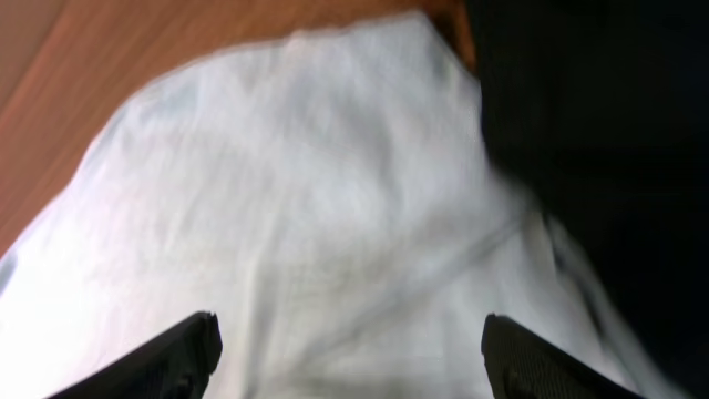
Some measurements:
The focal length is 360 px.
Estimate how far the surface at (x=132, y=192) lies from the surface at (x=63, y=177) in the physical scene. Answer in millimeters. 85 millimetres
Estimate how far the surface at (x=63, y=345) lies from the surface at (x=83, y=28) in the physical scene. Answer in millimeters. 234 millimetres
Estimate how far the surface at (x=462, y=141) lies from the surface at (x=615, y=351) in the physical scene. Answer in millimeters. 86 millimetres
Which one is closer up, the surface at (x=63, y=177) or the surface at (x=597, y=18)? the surface at (x=597, y=18)
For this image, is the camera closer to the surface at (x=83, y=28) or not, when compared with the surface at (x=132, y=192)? no
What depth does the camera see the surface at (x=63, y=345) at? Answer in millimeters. 257 millimetres
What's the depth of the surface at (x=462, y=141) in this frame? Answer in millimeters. 139 millimetres
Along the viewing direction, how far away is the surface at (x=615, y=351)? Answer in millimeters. 114 millimetres
